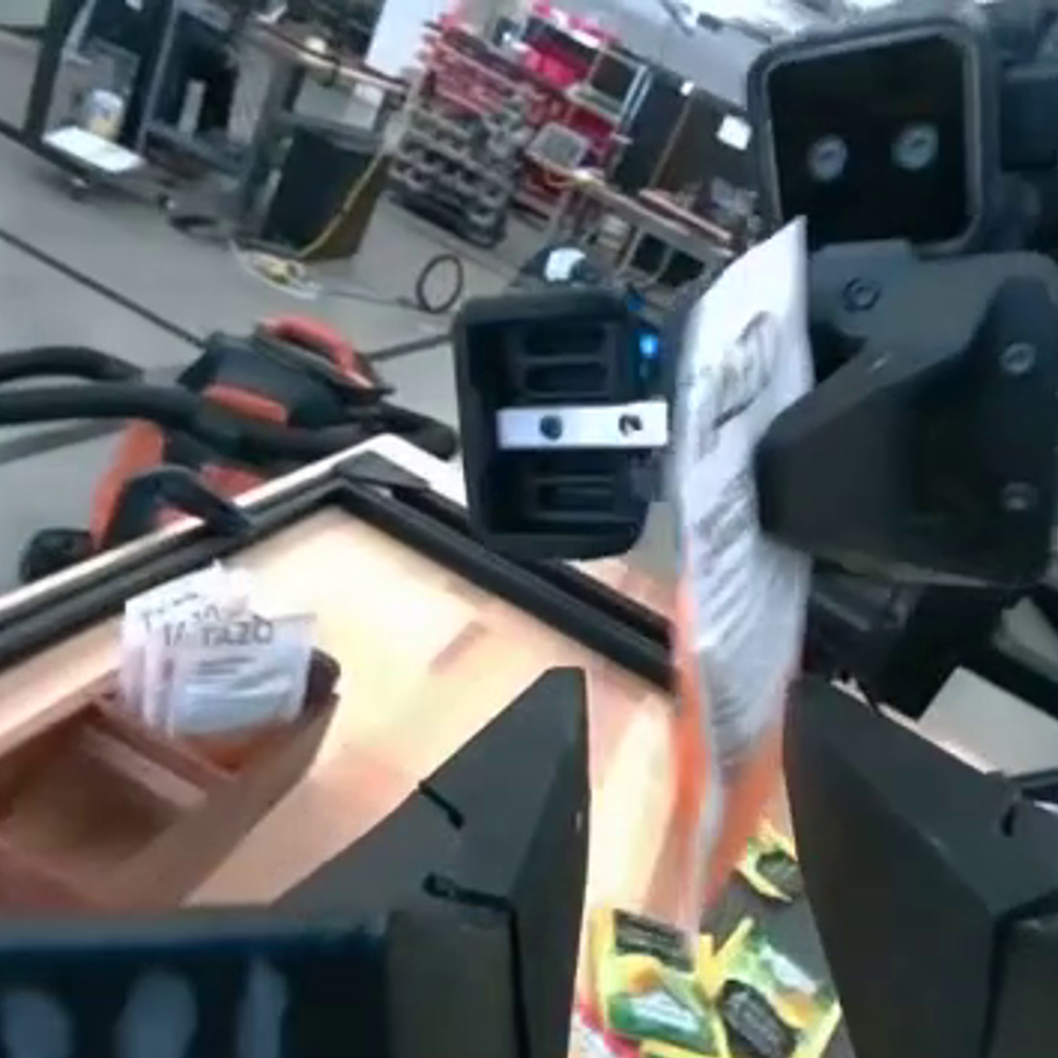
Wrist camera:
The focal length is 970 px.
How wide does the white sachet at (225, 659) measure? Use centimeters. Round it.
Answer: Something like 6 cm.
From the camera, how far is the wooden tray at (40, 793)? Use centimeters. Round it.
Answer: I'd estimate 38 cm.
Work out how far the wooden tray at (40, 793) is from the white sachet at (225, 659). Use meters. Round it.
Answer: ~0.09 m
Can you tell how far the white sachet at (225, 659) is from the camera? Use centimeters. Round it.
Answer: Close to 41 cm.
